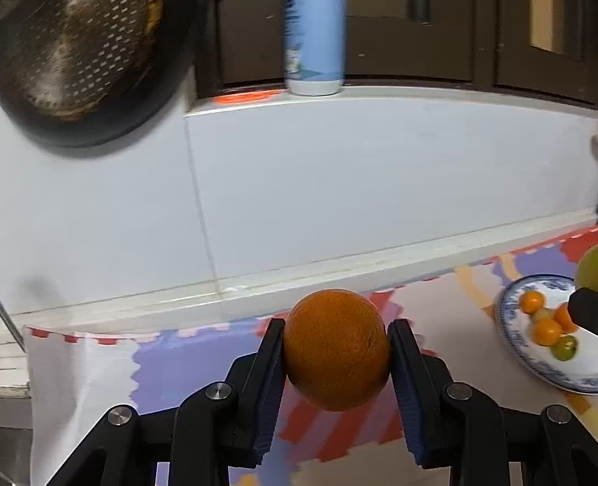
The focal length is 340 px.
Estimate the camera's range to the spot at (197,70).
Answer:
32.4 cm
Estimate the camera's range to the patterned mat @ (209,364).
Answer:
34.5 cm
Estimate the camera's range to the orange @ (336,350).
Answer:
9.2 cm
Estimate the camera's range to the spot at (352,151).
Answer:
33.8 cm
